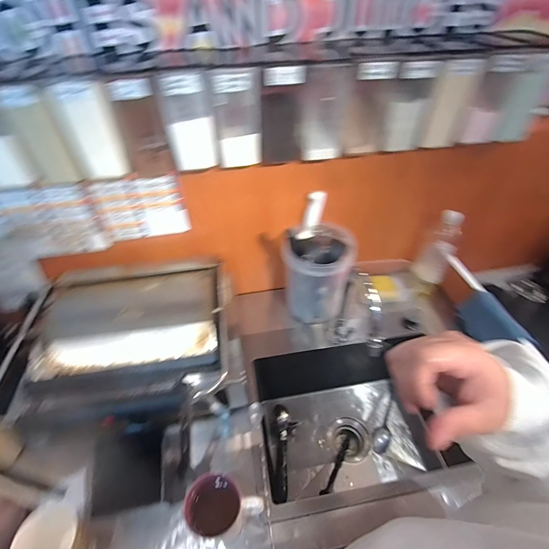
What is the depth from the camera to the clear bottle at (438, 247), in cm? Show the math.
Edges: (456, 211), (423, 282)
Actual size parallel to the image plane ≈ 21.4 cm
Size in pixels = √((456 - 423)² + (282 - 211)²) = 78 px
Focal length ≈ 330 px
Distance = focal length · actual size / size in pixels = 330 · 21.4 / 78 = 90.5 cm
